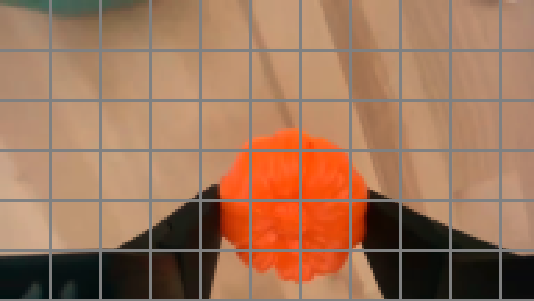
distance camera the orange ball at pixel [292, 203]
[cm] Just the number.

8.6

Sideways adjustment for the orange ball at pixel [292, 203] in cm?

0.3 left

